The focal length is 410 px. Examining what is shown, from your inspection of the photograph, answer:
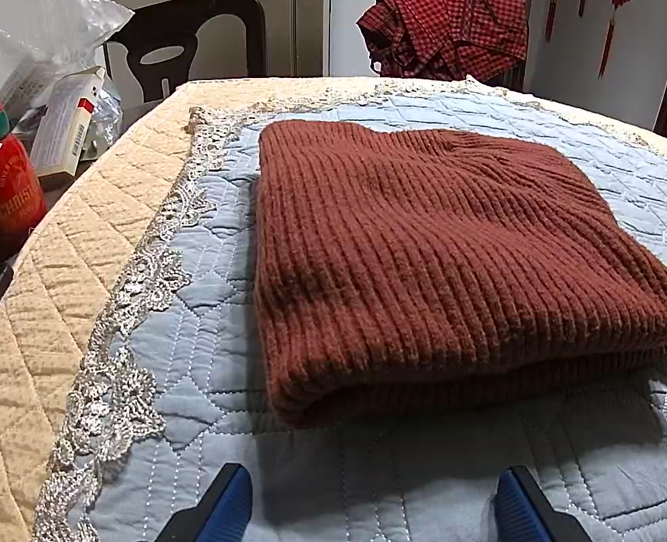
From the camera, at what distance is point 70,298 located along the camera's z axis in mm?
196

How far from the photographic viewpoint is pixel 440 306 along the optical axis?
110mm

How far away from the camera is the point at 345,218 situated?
0.459 feet

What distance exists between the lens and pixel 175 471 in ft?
0.367

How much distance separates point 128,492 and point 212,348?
0.064 m

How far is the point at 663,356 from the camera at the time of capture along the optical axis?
0.144m

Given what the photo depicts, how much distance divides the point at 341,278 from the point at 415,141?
0.160 metres

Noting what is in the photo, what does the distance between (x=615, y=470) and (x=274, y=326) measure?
4.91 inches

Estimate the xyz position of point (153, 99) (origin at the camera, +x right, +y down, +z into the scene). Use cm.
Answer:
(-35.5, -35.5, 72.1)

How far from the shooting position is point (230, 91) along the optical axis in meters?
0.538

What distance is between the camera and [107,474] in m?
0.108

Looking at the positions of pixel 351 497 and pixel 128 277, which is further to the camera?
pixel 128 277

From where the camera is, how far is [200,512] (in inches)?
3.20

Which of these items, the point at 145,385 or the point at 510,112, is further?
the point at 510,112

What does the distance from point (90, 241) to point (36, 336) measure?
0.282 feet

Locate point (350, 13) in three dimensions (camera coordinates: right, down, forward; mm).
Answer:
(42, -1109, 1510)

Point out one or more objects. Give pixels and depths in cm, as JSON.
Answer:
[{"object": "folded rust-brown knit sweater", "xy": [433, 255], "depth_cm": 12.2}]
